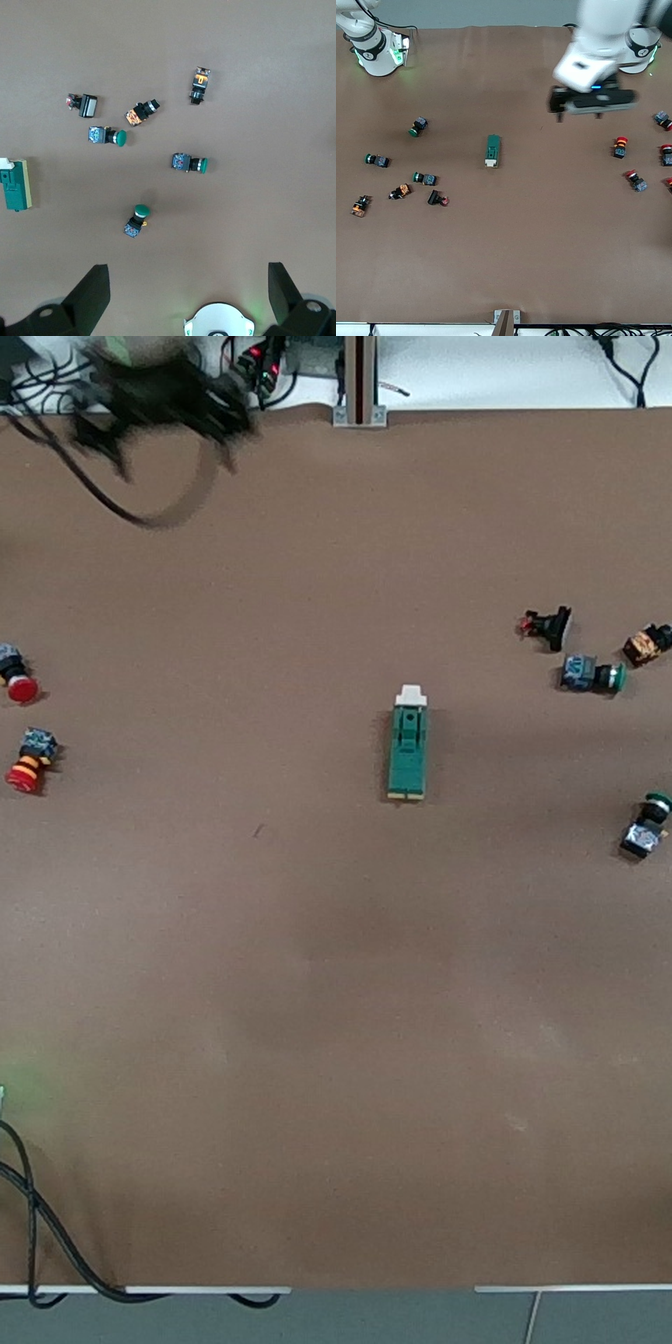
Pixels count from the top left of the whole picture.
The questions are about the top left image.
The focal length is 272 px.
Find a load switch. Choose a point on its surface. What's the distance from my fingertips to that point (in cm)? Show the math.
Where the fingertips would meet: pixel (189, 267), depth ~ 16.4 cm
Load switch: pixel (14, 184), depth ~ 62.4 cm
Forward = object depth - fingertip depth = 62.4 - 16.4 = 46.0 cm
Right of the fingertips ~ -43.7 cm
Down from the fingertips ~ -2.2 cm
Total distance = sqrt(forward**2 + right**2 + down**2) = sqrt(46.0**2 + (-43.7)**2 + (-2.2)**2) = 63.5 cm
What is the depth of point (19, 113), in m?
0.63
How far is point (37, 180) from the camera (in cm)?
66.6
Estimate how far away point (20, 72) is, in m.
0.61
